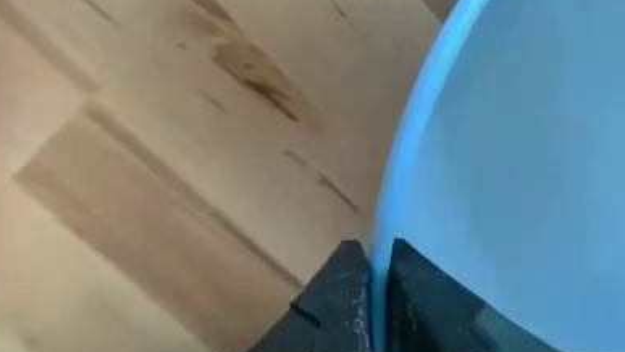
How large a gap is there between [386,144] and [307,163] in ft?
0.085

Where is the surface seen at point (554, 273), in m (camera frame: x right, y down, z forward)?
(0.073, 0.030, 0.156)

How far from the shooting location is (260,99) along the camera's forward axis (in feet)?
0.529

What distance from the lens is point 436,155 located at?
0.113m

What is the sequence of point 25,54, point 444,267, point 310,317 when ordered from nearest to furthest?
1. point 310,317
2. point 444,267
3. point 25,54

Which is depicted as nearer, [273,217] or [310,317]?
[310,317]

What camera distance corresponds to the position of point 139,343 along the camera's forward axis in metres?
0.192

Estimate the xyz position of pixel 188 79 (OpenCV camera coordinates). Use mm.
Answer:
(-37, -29, 159)

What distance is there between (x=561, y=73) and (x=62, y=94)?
143mm

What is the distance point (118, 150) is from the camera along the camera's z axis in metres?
0.167

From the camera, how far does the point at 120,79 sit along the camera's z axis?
15.9cm

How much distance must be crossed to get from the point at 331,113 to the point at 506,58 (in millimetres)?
60

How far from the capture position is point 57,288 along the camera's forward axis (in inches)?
7.25

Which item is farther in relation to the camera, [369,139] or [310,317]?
[369,139]

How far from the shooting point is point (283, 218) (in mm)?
175

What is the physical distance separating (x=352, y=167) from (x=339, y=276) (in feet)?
0.282

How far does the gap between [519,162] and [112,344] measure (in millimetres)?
154

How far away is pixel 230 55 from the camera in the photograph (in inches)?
6.17

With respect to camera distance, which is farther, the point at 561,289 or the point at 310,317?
the point at 561,289

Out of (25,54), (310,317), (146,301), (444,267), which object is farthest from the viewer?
(146,301)

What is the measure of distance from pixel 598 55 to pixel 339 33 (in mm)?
70

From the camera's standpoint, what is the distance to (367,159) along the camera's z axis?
0.550ft

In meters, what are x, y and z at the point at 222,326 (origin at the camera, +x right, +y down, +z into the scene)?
(-0.032, 0.055, 0.189)
